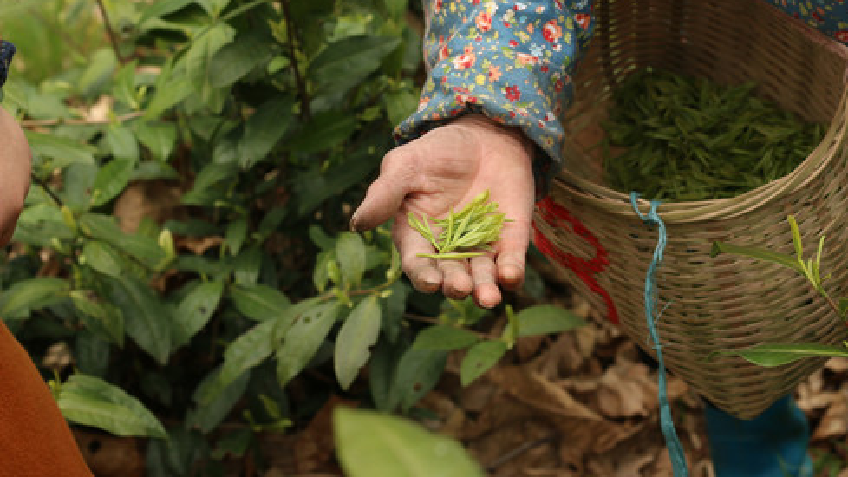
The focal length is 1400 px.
Distance of the basket rim from the lens? No need to be exact. Say it as you would aloud.
Answer: one hundred centimetres
